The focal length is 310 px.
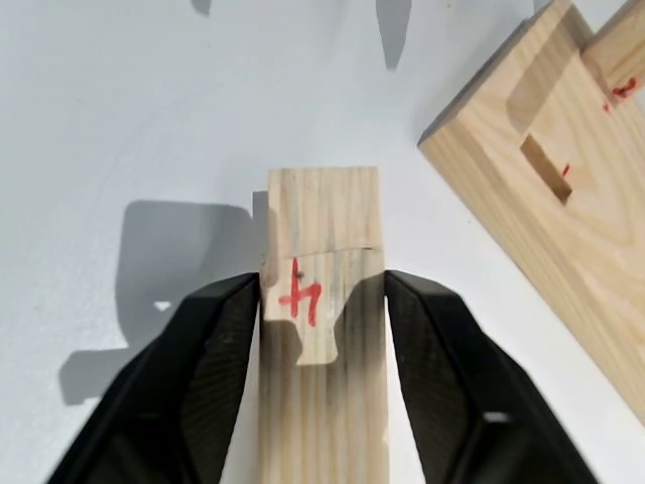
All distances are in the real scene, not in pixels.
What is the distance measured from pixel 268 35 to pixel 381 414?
0.150 m

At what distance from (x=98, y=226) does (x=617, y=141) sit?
0.831ft

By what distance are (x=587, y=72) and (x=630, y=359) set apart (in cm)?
15.6

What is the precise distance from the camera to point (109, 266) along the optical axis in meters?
0.095

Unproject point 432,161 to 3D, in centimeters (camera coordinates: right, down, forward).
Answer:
(5.2, -4.6, 14.5)

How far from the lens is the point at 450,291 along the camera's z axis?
0.079 metres

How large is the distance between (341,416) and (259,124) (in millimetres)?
108

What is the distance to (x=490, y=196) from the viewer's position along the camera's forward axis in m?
0.139

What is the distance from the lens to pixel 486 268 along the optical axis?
148 millimetres

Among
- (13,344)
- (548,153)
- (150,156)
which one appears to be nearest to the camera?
(13,344)

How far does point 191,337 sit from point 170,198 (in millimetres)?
61

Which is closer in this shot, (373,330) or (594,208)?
(373,330)

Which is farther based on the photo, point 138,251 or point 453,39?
point 453,39

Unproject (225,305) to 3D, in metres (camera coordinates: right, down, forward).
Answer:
(-0.025, 0.011, 0.077)

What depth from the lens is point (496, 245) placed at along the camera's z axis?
0.502 ft

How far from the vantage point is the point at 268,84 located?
0.407 feet

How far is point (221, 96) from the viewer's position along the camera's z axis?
11.6 centimetres

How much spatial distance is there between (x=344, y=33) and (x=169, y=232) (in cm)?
11.9

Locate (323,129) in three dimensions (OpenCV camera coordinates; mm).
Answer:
(0, -55, 129)

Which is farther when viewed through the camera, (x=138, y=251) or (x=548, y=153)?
(x=548, y=153)

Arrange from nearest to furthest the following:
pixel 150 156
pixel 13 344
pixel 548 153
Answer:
pixel 13 344 → pixel 150 156 → pixel 548 153

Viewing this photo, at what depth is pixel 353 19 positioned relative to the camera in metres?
0.144

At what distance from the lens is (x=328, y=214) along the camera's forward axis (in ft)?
0.312
